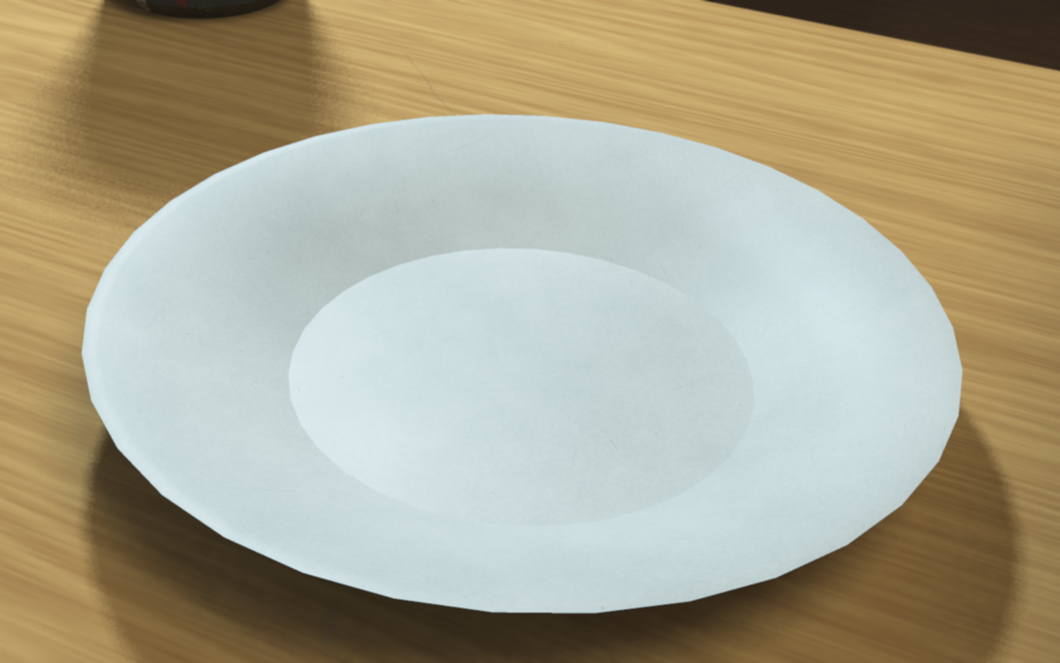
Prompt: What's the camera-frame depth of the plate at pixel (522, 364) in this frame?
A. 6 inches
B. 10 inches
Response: B

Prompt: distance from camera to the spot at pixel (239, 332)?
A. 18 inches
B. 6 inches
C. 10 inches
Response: C

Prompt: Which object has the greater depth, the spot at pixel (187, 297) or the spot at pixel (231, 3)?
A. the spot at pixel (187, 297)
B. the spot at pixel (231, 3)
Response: B

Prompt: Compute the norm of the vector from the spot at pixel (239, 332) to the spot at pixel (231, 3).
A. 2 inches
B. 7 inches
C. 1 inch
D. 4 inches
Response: B

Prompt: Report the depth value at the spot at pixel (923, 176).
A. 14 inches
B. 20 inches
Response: A

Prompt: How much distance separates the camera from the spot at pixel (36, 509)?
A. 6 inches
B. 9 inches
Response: B

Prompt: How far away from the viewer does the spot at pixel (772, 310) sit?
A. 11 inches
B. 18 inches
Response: A

